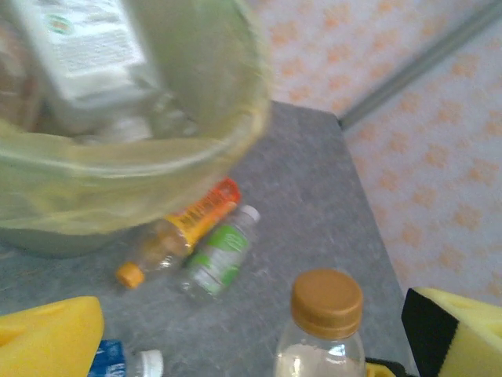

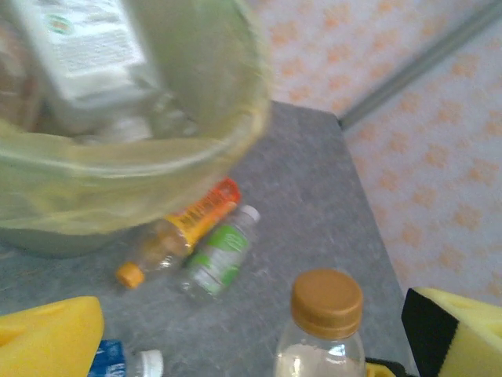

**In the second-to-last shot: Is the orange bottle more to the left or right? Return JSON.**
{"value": "left"}

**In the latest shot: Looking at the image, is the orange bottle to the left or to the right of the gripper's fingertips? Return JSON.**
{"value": "left"}

